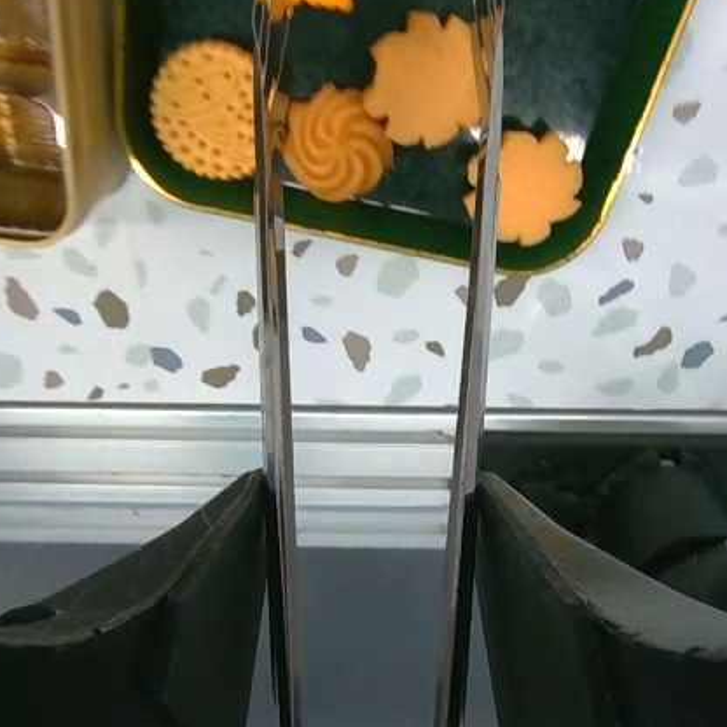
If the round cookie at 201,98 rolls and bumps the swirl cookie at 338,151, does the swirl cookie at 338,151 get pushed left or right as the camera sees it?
right

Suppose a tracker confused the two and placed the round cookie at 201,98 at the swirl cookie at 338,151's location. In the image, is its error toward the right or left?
right

